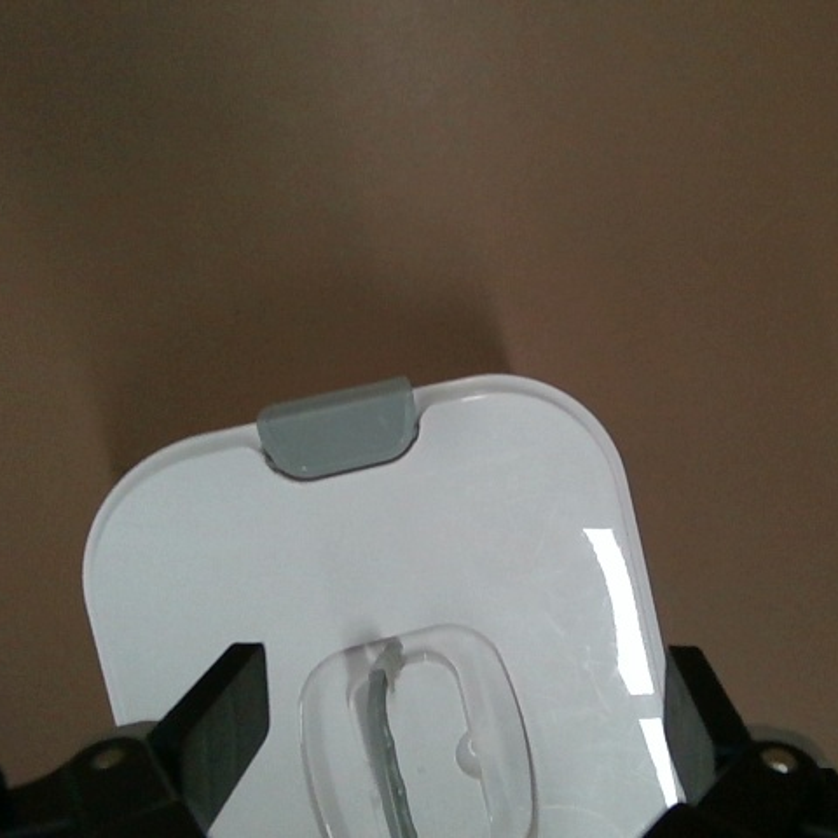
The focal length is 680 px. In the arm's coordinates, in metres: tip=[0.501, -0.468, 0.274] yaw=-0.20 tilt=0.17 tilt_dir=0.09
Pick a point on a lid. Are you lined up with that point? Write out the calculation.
Lid: at (468, 505)
Going straight down, the gripper lands at: (435, 560)
Offset right in the picture ≈ 0.015 m
Offset up in the picture ≈ 0.023 m
Picture right, in the arm's axes = (cos(yaw), sin(yaw)) = (cos(-0.20), sin(-0.20)) = (0.980, -0.199)
Picture up, in the arm's axes = (-sin(yaw), cos(yaw)) = (0.199, 0.980)
Move = offset right × picture right + offset up × picture up = 0.015 × (0.980, -0.199) + 0.023 × (0.199, 0.980) = (0.019, 0.020) m
Goal = tip + move = (0.501, -0.468) + (0.019, 0.020) = (0.520, -0.448) m
Length of the move = √(0.019² + 0.020²) = 0.028 m
Lined up (within 0.02 m)? 0.028 ≥ 0.02, so no
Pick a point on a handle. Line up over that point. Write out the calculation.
Handle: at (391, 755)
Going straight down, the gripper lands at: (435, 560)
Offset right in the picture ≈ -0.021 m
Offset up in the picture ≈ -0.085 m
Picture right, in the arm's axes = (cos(yaw), sin(yaw)) = (cos(-0.20), sin(-0.20)) = (0.980, -0.199)
Picture up, in the arm's axes = (-sin(yaw), cos(yaw)) = (0.199, 0.980)
Move = offset right × picture right + offset up × picture up = -0.021 × (0.980, -0.199) + (-0.085) × (0.199, 0.980) = (-0.037, -0.079) m
Goal = tip + move = (0.501, -0.468) + (-0.037, -0.079) = (0.464, -0.547) m
Length of the move = √((-0.037)² + (-0.079)²) = 0.087 m
Lined up already (within 0.02 m)? 0.087 ≥ 0.02, so no
